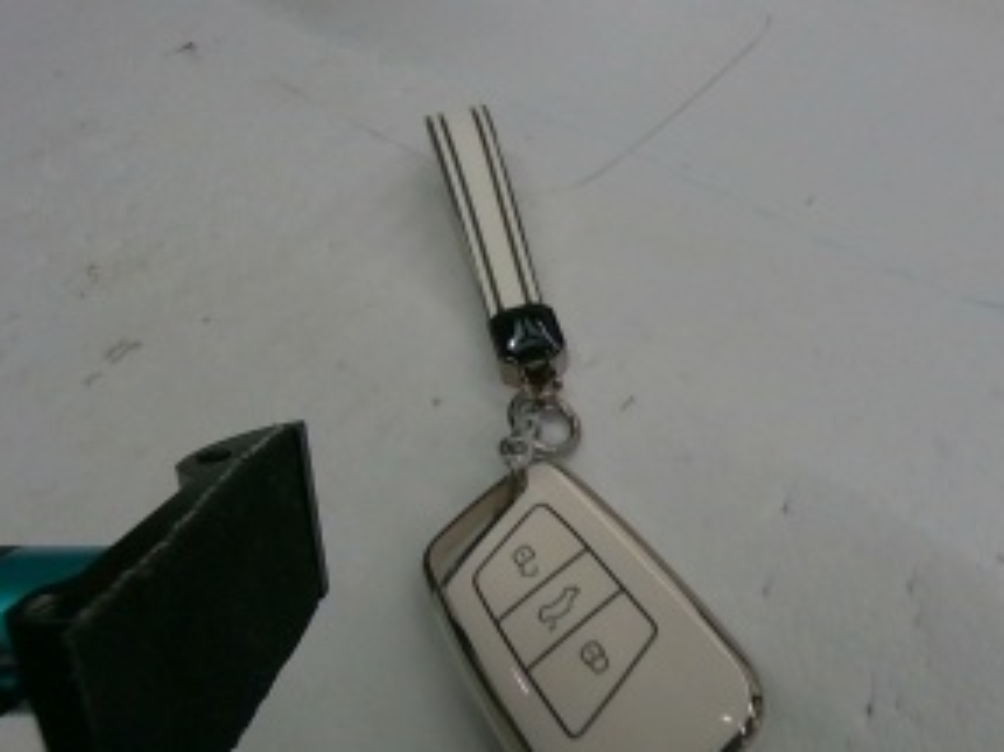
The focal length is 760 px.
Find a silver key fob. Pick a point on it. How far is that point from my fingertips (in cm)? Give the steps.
Where the fingertips would meet: pixel (658, 462), depth ≈ 11.2 cm
Silver key fob: pixel (617, 683), depth ≈ 12.4 cm
Forward = object depth − fingertip depth = 12.4 − 11.2 = 1.2 cm
Right of the fingertips ≈ -0.6 cm
Down from the fingertips ≈ 3.7 cm
Total distance = √(forward² + right² + down²) = √(1.2² + (-0.6)² + 3.7²) = 3.9 cm
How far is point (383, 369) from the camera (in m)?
0.182
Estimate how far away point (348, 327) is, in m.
0.191
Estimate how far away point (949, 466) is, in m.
0.163
